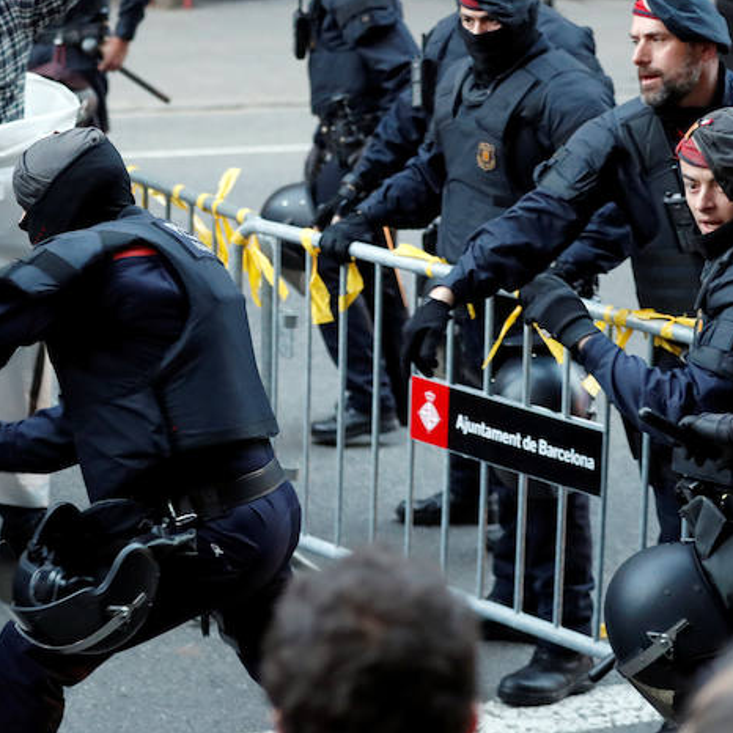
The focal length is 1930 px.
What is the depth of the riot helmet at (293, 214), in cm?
764.5
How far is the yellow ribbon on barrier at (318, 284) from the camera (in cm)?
605.5
